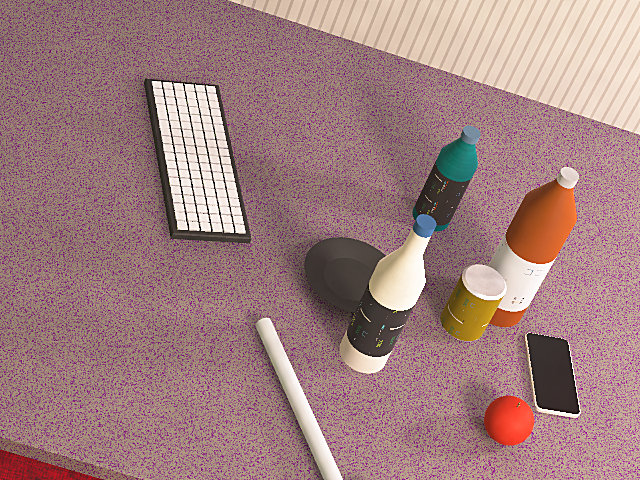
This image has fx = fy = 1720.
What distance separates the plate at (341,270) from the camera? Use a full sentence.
From the viewpoint of this photo, the plate at (341,270) is 2.75 meters away.
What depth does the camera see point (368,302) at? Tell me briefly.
The camera depth at point (368,302) is 2.54 meters.
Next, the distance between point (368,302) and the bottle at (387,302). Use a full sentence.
Measured in 3D, the distance from point (368,302) to the bottle at (387,302) is 0.04 meters.
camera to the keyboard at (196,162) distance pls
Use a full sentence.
The keyboard at (196,162) has a depth from the camera of 2.81 meters.
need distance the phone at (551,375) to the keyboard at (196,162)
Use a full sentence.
A straight line from the phone at (551,375) to the keyboard at (196,162) would be 0.67 meters long.
